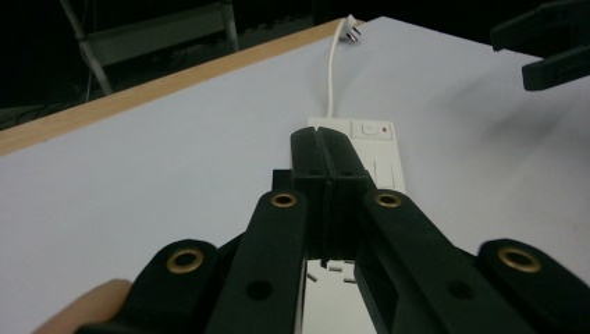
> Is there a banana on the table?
No, there isn't one.
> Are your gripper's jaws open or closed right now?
My gripper's jaws are closed.
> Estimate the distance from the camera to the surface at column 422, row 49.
Approx. 19.2 inches
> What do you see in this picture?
My black gripper is above a white power strip with a cord and plug on a white tabletop with a wooden edge, with part of another black gripper at the upper right.
